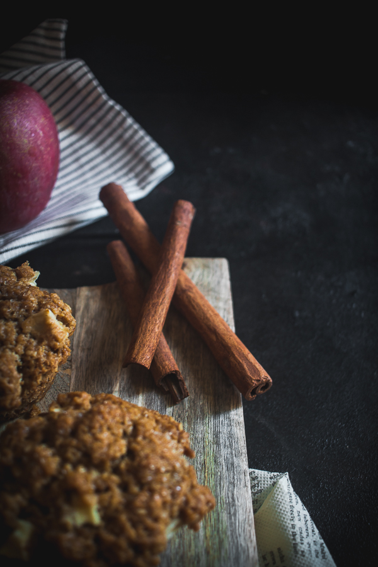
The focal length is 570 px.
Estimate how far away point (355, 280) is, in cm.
34.3
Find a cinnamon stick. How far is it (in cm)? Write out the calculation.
Pixel: (188, 298)
Endpoints: (103, 187), (260, 393)
Size in pixels = √((260 - 103)² + (393 - 187)²) = 259 px
Physical size ≈ 13.0 cm
Distance = focal length · physical size / size in pixels = 570 · 13.0 / 259 = 28.6 cm
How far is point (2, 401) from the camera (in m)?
0.221
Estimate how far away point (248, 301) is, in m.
0.330
